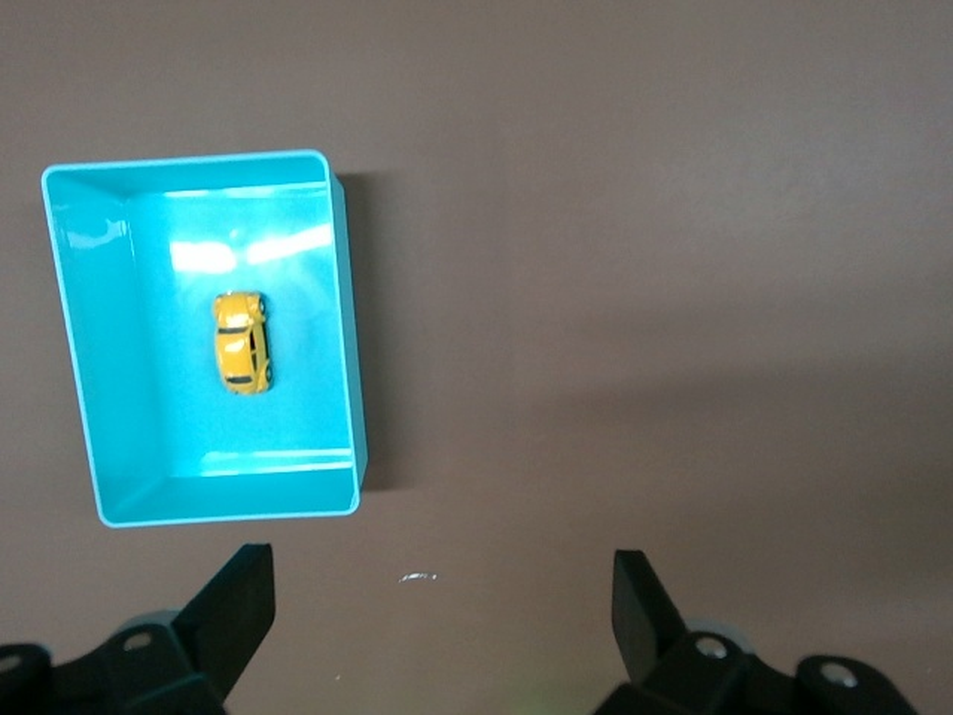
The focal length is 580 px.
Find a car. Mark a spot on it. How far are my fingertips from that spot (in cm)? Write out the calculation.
Where the fingertips would meet: pixel (445, 582), depth ≈ 16.4 cm
Car: pixel (243, 341), depth ≈ 56.3 cm
Ahead = object depth - fingertip depth = 56.3 - 16.4 = 39.9 cm
Right of the fingertips ≈ -22.2 cm
Down from the fingertips ≈ -8.4 cm
Straight-line distance = √(ahead² + right² + down²) = √(39.9² + (-22.2)² + (-8.4)²) = 46.4 cm
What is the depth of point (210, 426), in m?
0.617
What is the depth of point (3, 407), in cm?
60.5
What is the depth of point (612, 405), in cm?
62.0
